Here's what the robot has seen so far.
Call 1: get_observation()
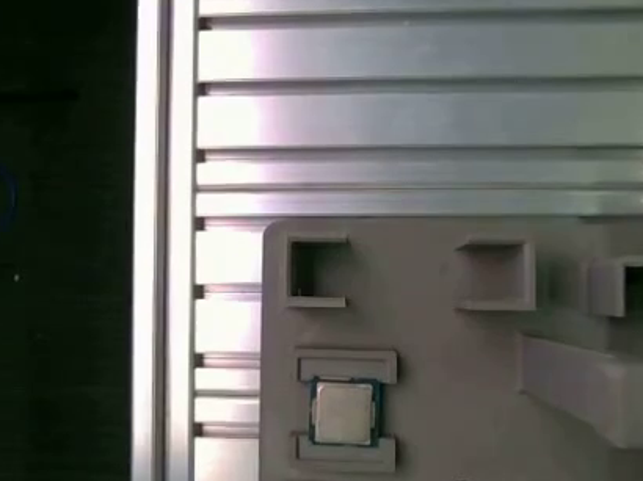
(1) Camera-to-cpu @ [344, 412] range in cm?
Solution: roughly 33.2 centimeters
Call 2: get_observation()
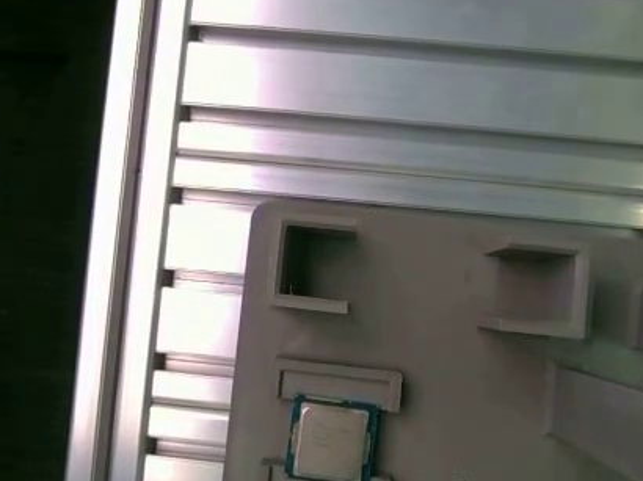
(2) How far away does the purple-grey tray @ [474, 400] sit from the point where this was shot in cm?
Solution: roughly 28.1 centimeters
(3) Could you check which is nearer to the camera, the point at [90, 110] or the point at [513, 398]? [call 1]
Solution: the point at [513, 398]
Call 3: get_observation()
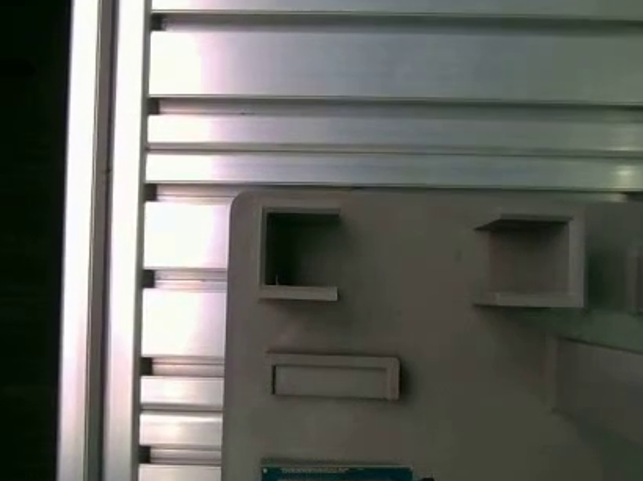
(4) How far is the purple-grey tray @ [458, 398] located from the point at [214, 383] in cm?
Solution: roughly 10.9 centimeters
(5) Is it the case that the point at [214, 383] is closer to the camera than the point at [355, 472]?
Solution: no
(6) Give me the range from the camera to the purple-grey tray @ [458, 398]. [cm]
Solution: roughly 27.1 centimeters
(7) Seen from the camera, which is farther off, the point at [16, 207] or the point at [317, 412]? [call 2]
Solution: the point at [16, 207]
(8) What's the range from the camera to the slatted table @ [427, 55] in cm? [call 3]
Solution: roughly 29.0 centimeters
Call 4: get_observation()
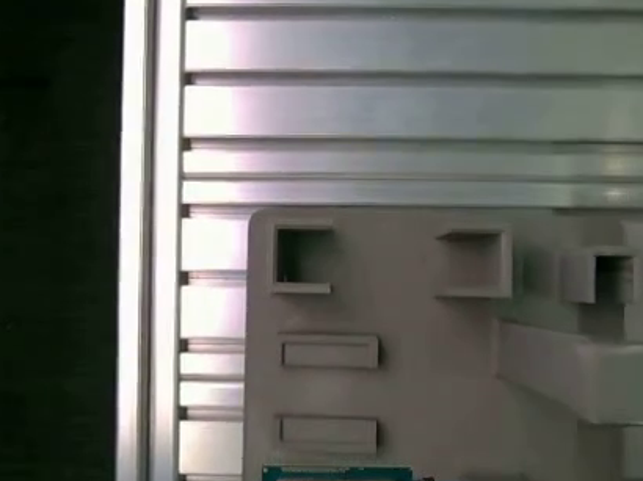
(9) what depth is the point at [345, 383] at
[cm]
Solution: roughly 35.4 centimeters
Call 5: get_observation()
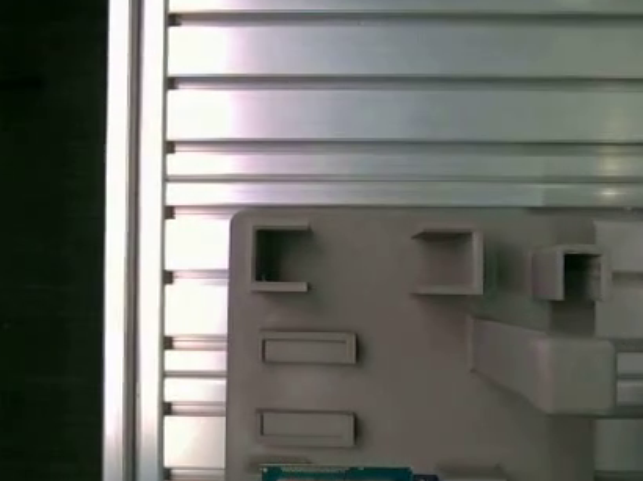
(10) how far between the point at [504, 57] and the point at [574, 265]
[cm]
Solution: roughly 13.4 centimeters
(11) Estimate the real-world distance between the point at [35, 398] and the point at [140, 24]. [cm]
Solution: roughly 103.9 centimeters
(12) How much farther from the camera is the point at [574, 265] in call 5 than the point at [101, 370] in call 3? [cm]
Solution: 7.3 centimeters
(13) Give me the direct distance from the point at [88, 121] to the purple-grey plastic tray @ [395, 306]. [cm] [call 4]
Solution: roughly 105.6 centimeters
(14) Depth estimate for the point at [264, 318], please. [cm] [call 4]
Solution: roughly 35.7 centimeters
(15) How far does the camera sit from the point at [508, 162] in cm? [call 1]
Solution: roughly 36.0 centimeters
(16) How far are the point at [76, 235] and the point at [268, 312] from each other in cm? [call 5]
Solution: roughly 98.3 centimeters
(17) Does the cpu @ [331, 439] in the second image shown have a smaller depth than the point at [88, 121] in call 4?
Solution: yes
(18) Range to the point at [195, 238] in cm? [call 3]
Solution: roughly 28.3 centimeters
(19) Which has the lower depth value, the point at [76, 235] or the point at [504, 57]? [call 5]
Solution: the point at [504, 57]
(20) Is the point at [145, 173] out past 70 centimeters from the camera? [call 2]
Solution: no
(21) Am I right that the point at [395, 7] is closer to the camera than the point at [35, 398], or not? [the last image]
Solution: yes
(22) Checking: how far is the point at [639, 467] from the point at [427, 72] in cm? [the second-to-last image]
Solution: roughly 26.4 centimeters
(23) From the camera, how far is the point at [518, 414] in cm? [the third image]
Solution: roughly 27.1 centimeters
